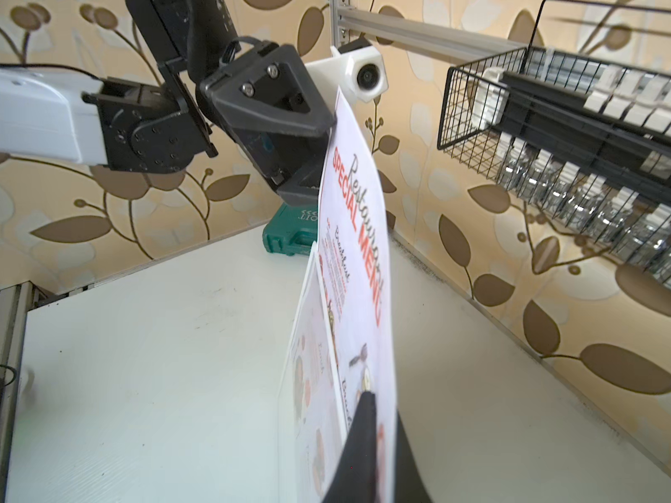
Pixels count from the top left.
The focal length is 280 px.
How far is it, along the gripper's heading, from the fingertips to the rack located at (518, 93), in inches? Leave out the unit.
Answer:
8.2
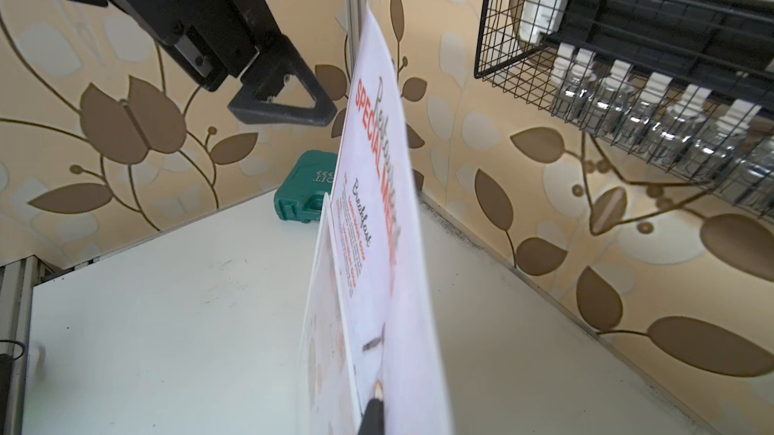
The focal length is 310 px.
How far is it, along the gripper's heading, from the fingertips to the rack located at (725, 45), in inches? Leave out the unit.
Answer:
5.3
